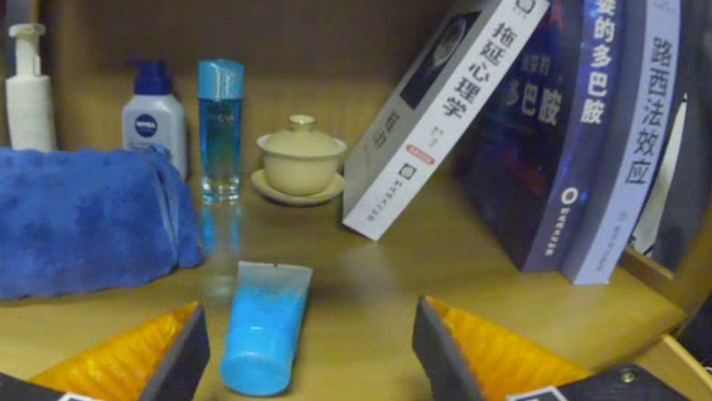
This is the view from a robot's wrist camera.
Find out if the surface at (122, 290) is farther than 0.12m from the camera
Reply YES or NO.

YES.

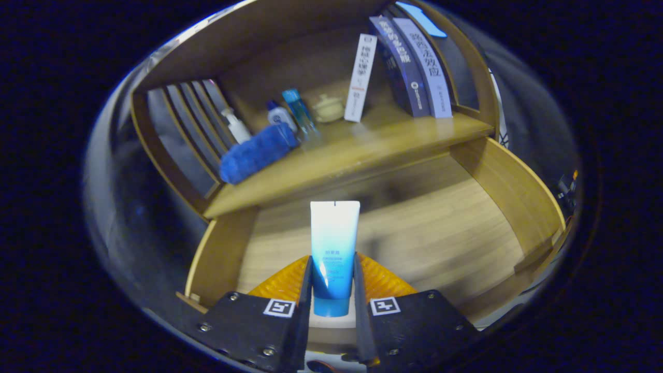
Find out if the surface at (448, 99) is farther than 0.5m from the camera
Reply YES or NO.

NO.

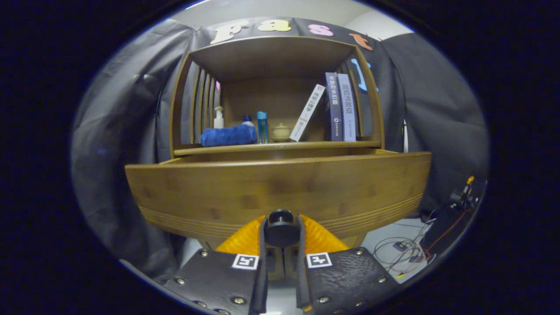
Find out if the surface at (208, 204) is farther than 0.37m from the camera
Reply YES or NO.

NO.

